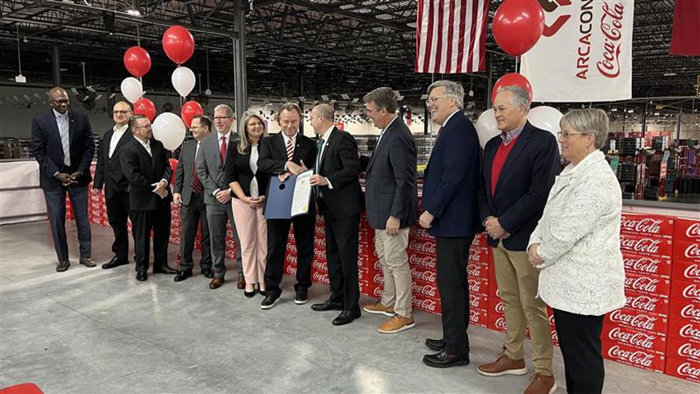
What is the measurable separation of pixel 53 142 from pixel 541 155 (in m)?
5.09

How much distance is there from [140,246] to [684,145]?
68.0 ft

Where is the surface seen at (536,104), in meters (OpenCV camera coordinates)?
(7.06, -3.50, 19.80)

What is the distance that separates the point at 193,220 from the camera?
17.6 ft

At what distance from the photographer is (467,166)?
10.2ft

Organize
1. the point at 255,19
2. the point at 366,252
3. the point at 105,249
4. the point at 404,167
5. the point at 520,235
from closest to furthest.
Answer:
the point at 520,235 → the point at 404,167 → the point at 366,252 → the point at 105,249 → the point at 255,19

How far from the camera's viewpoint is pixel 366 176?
12.4ft

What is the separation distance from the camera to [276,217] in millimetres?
4207

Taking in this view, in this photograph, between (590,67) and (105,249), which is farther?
(105,249)

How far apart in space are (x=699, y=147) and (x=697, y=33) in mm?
15073

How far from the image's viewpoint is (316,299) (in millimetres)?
4652

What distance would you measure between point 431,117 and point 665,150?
13519mm

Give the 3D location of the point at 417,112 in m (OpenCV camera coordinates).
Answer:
(5.97, -7.46, 46.12)

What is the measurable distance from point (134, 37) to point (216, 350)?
16.1 meters

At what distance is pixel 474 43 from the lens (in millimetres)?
5348

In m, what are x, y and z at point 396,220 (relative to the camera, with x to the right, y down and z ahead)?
(0.32, 0.17, 3.61)

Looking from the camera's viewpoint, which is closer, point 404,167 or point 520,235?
point 520,235

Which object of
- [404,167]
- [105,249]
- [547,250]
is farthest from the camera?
[105,249]

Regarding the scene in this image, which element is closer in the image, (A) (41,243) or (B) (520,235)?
(B) (520,235)

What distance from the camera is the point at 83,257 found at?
19.6ft

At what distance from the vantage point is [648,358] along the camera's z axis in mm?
3229

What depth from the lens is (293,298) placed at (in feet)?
15.4

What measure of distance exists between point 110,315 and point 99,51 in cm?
1910
